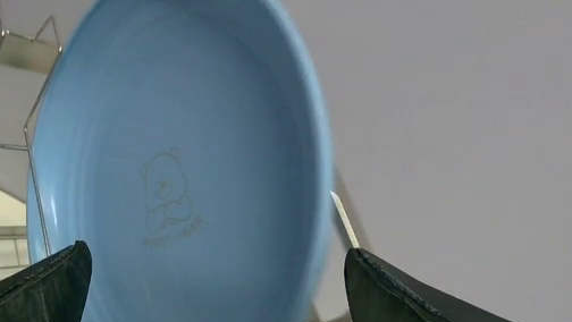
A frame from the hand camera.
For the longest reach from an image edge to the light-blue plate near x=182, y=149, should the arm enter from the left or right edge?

right

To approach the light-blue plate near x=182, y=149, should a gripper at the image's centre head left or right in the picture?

left

